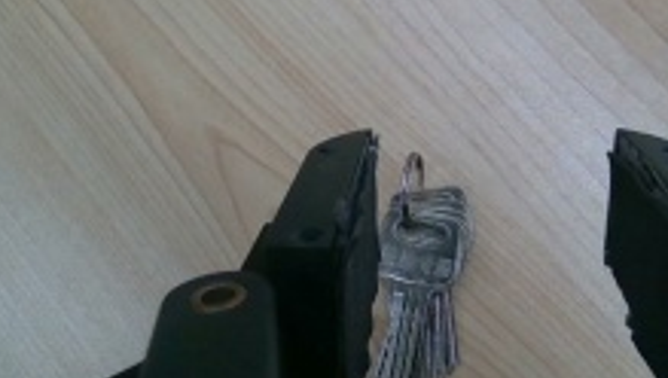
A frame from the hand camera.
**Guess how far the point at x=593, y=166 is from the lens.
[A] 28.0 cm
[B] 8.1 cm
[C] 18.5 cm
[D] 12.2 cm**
C

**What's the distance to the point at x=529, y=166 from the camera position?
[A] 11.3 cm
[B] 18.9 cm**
B

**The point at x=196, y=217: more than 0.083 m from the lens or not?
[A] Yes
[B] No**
A

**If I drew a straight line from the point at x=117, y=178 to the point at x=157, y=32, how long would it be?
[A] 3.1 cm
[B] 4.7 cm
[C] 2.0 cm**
B

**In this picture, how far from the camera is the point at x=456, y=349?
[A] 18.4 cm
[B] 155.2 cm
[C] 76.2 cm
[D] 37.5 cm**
A

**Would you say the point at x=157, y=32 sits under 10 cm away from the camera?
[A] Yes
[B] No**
B

